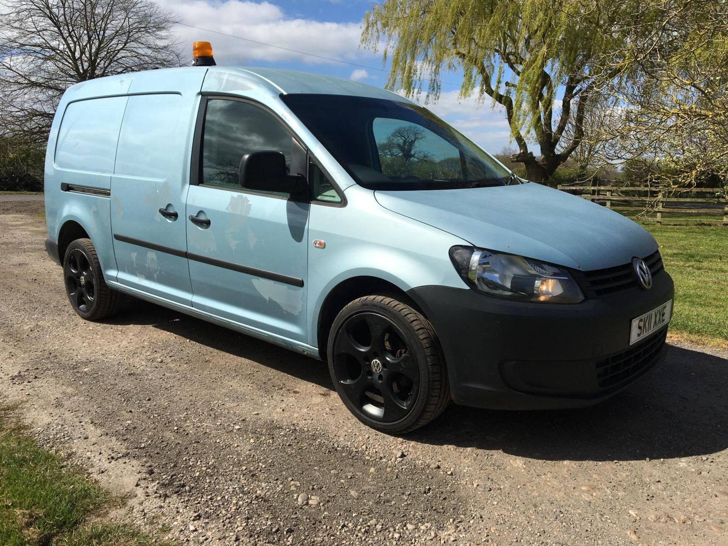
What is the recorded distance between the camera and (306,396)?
3758 millimetres

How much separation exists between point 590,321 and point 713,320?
11.2 ft

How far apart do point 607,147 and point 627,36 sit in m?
3.77

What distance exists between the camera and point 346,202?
129 inches

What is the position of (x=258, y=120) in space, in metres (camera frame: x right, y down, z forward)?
(-0.66, -0.95, 3.81)

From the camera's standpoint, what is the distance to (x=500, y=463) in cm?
297

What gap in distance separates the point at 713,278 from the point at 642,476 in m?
6.45

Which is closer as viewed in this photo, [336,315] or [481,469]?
[481,469]

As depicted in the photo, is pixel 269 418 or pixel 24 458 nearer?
pixel 24 458

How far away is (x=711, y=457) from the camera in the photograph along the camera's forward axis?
119 inches

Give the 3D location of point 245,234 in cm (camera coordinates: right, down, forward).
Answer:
(-73, -24, 372)

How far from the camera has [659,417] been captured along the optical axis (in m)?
3.47

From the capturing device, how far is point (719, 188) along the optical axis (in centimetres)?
1545

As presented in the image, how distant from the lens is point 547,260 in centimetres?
283

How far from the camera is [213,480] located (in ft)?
9.07

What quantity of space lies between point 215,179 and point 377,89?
1.40 meters

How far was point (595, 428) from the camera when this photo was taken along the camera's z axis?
3.33 meters

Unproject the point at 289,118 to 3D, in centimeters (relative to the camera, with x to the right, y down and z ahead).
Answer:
(-44, -91, 361)

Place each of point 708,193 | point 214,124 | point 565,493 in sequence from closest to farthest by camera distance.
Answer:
point 565,493, point 214,124, point 708,193

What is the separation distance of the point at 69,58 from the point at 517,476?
2244 cm

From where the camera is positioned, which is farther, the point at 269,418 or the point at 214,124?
the point at 214,124

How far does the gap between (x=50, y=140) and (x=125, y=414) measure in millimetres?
3335

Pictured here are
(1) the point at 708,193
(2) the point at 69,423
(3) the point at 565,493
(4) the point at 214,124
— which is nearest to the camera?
(3) the point at 565,493
